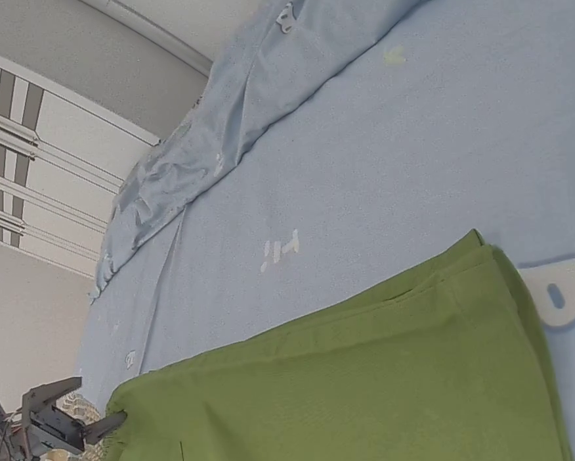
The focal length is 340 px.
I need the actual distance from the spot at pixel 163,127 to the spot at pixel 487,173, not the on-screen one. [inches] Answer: 50.9 inches.
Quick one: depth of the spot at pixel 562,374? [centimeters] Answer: 10.9 centimeters.
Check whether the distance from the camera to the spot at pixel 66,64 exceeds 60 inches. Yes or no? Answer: No.
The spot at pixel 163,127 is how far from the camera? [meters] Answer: 1.281 meters.
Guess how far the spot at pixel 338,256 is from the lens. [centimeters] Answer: 25.3 centimeters.
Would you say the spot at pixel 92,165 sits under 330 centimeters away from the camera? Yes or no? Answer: Yes.
